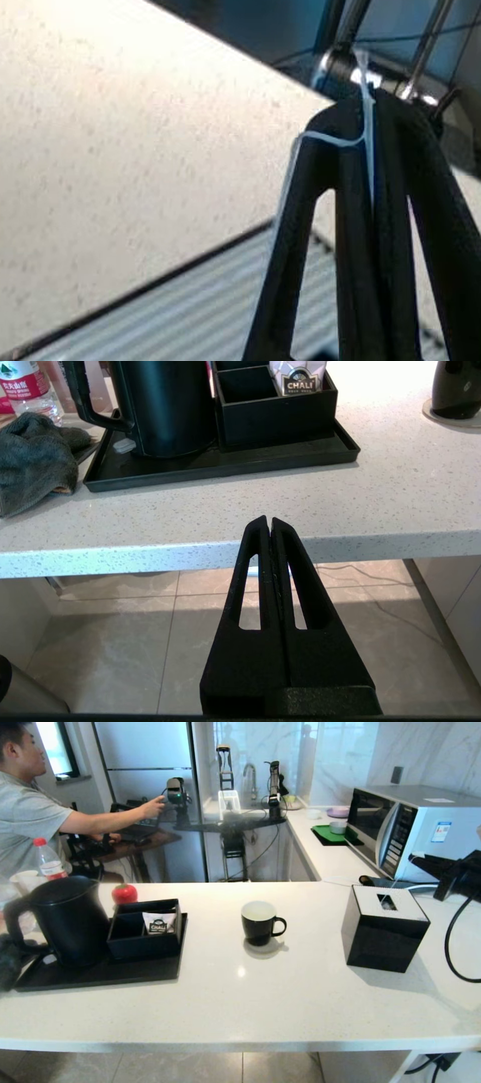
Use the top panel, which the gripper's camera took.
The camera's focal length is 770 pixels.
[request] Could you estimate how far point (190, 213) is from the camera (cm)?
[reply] 49.5
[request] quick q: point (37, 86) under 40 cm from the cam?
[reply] No
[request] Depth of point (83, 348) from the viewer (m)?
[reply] 0.220
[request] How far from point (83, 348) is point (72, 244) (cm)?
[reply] 24.6
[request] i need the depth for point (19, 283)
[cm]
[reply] 43.1
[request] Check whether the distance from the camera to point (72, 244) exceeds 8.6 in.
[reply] Yes
